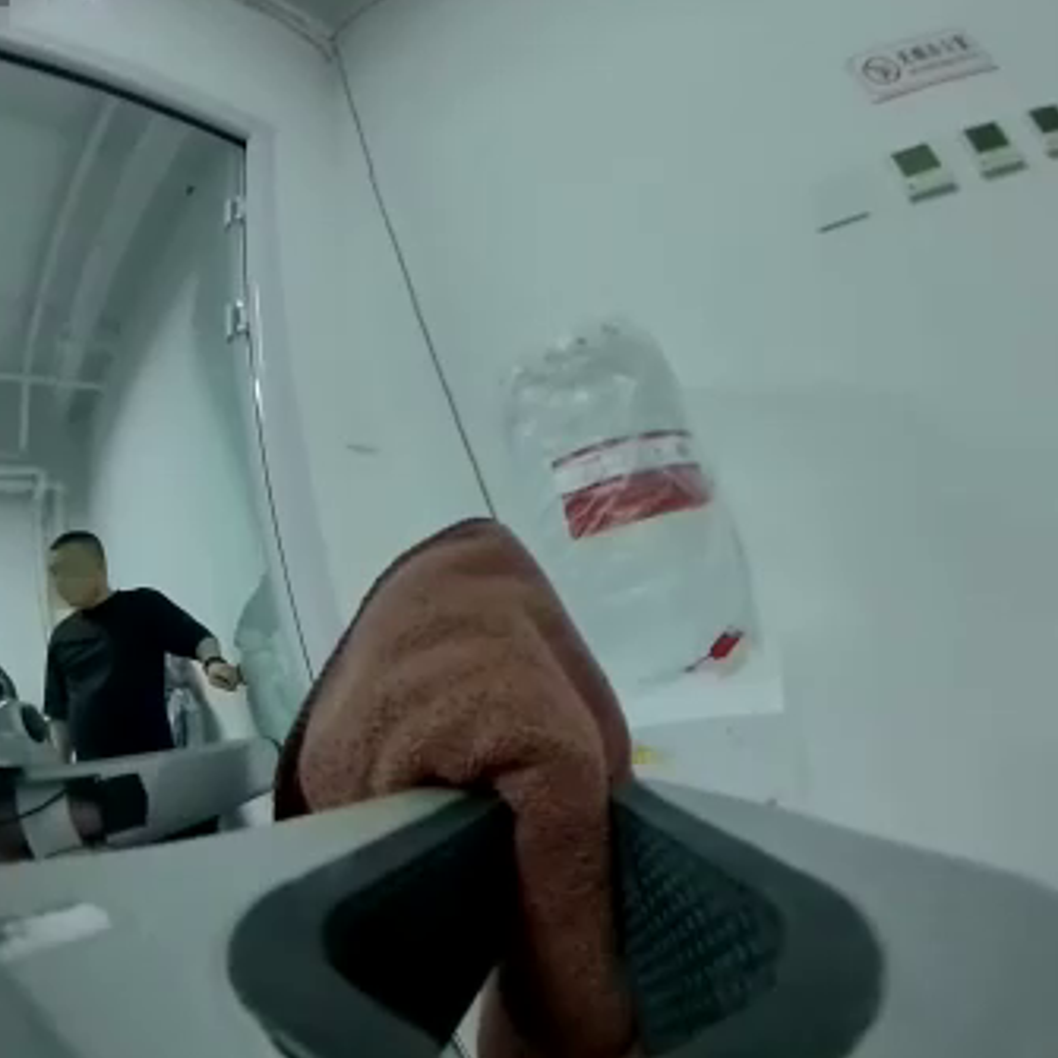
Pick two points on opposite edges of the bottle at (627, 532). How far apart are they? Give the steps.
Real size: about 40.6 cm
Edges: (556, 347), (681, 671)
Apparent size = sqrt((681 - 556)^2 + (671 - 347)^2) = 347 px
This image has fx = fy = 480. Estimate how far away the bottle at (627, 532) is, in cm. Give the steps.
Depth = focal length * real size / apparent size = 480 * 40.6 / 347 = 56.2 cm
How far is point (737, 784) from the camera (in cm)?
43.8
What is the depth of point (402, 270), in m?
0.980
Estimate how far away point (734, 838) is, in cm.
7.2
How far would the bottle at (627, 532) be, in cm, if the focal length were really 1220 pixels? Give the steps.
Depth = focal length * real size / apparent size = 1220 * 40.6 / 347 = 142.7 cm
